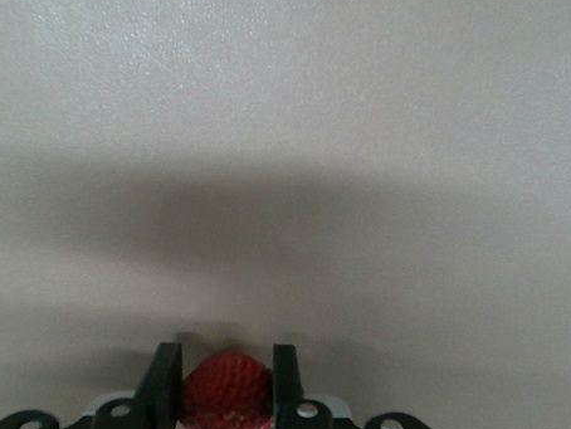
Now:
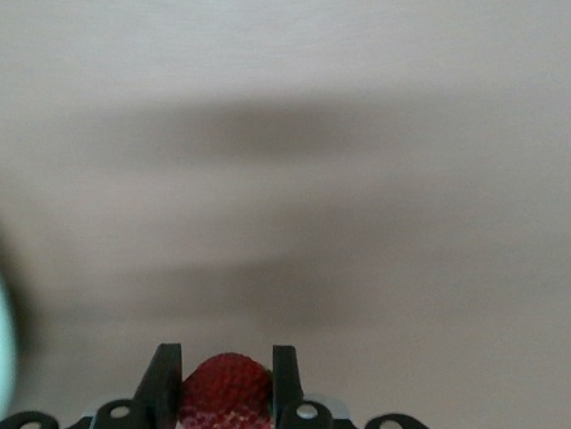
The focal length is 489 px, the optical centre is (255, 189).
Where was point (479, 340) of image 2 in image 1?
[34, 368]
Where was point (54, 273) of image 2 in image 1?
out of view
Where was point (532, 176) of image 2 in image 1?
[147, 127]
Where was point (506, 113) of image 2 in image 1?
[120, 17]
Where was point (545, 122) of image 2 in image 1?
[176, 48]
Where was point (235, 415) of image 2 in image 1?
moved
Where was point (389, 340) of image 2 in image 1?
out of view
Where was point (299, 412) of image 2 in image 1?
on the gripper
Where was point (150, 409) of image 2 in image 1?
on the gripper
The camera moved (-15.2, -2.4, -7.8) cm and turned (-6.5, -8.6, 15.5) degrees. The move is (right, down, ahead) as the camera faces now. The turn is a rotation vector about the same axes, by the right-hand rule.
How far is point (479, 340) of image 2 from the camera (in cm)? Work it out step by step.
In image 1: (34, 368)
Lens distortion: small
Without the rotation = (34, 368) rotated by (6.5, 8.6, -15.5) degrees = (166, 339)
Disparity in x = 166 − 479 = -313 px
Pixels from centre = 166 − 255 = -89 px
Depth = (focal length × move right − pixels from centre × move ahead) ÷ disparity = (489 × (-15.2) − (-89) × (-7.8)) ÷ (-313) = (-7432.8 − 694.2) ÷ (-313) = -8127 ÷ (-313) = 26.0 cm
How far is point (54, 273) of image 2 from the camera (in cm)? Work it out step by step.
In image 1: out of view, so can't triangulate
Depth ≈ 24.9 cm
